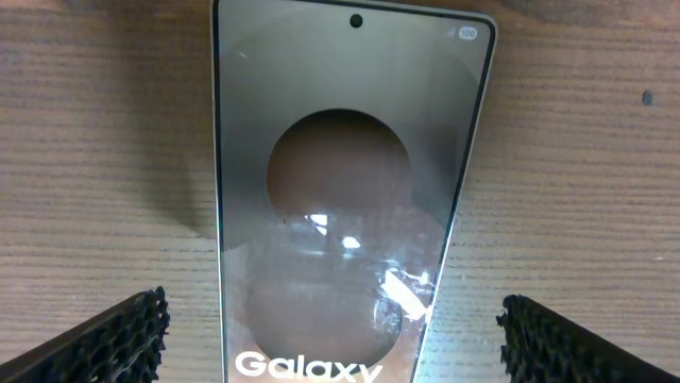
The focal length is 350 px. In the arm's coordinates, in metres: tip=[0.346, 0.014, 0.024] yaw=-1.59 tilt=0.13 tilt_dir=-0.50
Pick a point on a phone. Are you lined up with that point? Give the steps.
Phone: at (351, 78)
Going straight down, the gripper lands at: (335, 260)
Offset right in the image ~ 0.004 m
Offset up in the image ~ 0.061 m
Image right, in the arm's axes = (cos(yaw), sin(yaw)) = (cos(-1.59), sin(-1.59)) = (-0.019, -1.000)
Image up, in the arm's axes = (-sin(yaw), cos(yaw)) = (1.000, -0.019)
Move = offset right * image right + offset up * image up = 0.004 * (-0.019, -1.000) + 0.061 * (1.000, -0.019) = (0.061, -0.005) m
Goal = tip + move = (0.346, 0.014) + (0.061, -0.005) = (0.407, 0.009) m
Distance to move = sqrt(0.061**2 + (-0.005)**2) = 0.061 m
Lined up (within 0.02 m)? 0.061 >= 0.02, so no
